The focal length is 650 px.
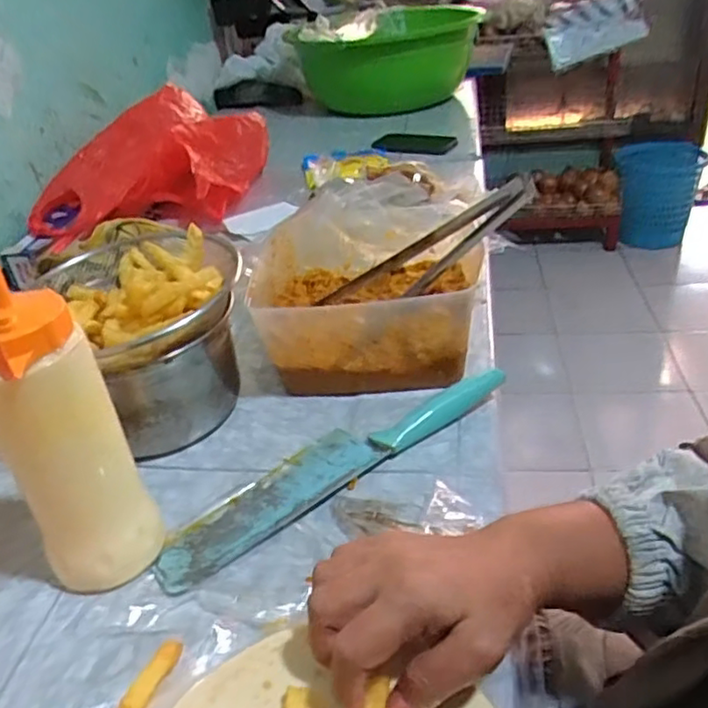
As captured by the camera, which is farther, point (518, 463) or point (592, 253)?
point (592, 253)

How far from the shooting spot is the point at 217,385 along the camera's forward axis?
55.9 cm

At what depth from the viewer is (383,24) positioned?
5.304ft

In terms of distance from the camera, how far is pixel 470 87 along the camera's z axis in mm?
1523

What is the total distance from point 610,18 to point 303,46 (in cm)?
106.3

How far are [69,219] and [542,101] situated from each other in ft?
6.072

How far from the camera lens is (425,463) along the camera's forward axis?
498mm

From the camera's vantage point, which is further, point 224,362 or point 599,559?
point 224,362

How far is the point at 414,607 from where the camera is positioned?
30.7cm

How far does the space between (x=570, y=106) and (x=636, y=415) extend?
1.228 meters

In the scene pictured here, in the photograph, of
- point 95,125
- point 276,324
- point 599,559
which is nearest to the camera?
point 599,559

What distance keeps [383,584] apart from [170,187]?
2.608ft

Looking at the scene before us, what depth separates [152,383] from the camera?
1.642ft

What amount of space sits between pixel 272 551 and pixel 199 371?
0.172 m

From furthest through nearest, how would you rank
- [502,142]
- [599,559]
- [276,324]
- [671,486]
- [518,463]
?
[502,142] > [518,463] > [276,324] > [671,486] > [599,559]

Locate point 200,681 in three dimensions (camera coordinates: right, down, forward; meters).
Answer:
(-0.085, 0.181, 0.359)

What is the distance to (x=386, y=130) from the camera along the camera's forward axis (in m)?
1.268

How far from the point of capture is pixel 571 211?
2280 mm

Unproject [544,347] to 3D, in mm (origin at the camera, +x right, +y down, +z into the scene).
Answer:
(565, -19, 1922)

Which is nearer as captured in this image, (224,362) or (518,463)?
(224,362)

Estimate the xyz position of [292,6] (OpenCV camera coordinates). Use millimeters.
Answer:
(-170, -958, 1787)

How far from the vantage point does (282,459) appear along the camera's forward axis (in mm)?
524

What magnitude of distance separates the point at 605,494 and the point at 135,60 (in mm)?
1204
